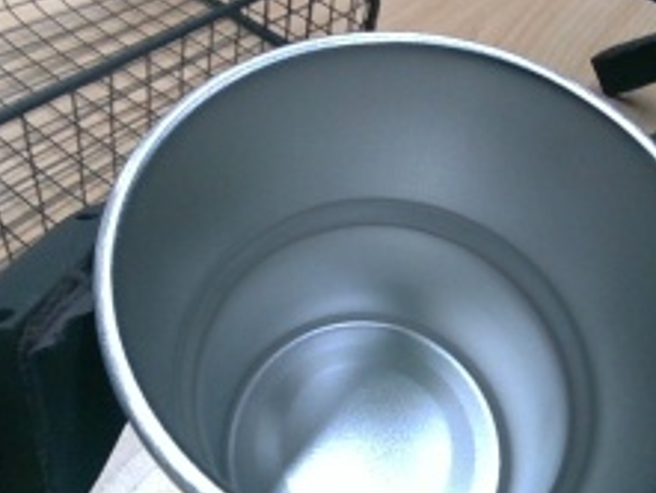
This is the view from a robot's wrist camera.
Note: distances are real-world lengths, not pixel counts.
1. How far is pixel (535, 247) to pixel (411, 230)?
2.2 centimetres
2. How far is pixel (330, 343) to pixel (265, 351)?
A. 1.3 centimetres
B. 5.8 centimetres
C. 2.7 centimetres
A.
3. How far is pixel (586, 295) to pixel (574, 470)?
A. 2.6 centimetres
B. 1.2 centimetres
A.
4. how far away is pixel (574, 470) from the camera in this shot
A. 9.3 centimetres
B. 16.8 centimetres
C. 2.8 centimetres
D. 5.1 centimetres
A.
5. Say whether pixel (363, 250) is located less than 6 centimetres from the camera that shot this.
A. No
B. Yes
A.
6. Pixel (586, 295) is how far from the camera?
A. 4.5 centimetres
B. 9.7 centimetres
B.
